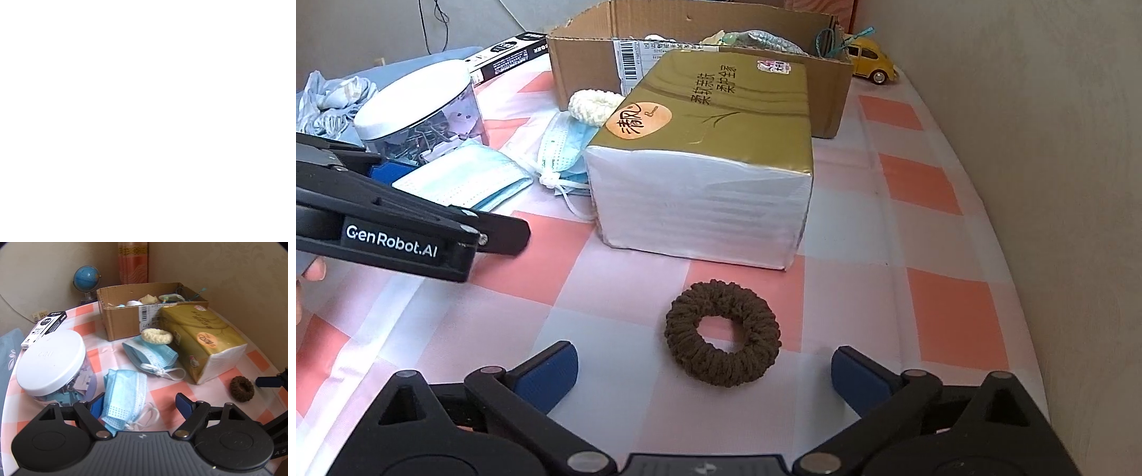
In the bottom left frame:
Depth estimate for the cream scrunchie @ (157, 335), please. Answer in metres. Use a full sentence.
Answer: The camera sees the cream scrunchie @ (157, 335) at a depth of 0.183 m.
How far does the folded blue face mask @ (124, 395) lie from the point of view of this shot? Answer in metres. Use a full sentence.
Answer: The camera sees the folded blue face mask @ (124, 395) at a depth of 0.130 m.
What's the straight distance from the cream scrunchie @ (157, 335) over to pixel (148, 420)? Answer in metres. Use a full sentence.
Answer: From the cream scrunchie @ (157, 335) to pixel (148, 420) it is 0.111 m.
the white lid @ (52, 361) further than 0.3 m from cam
True or false?
Answer: False.
